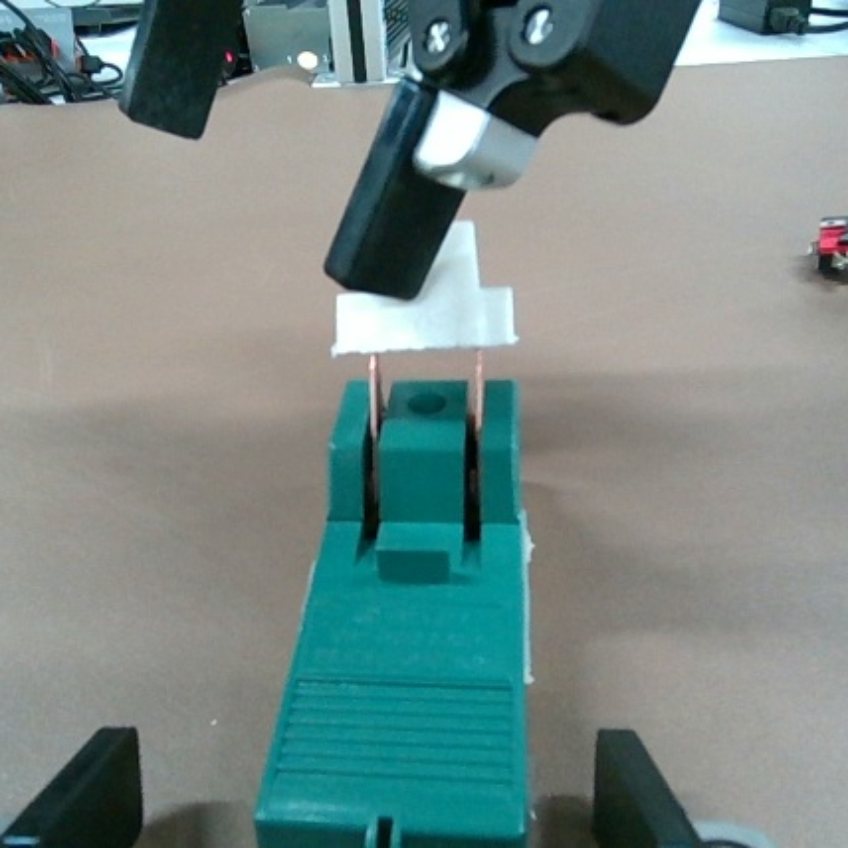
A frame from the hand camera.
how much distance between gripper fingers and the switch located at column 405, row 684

4 cm

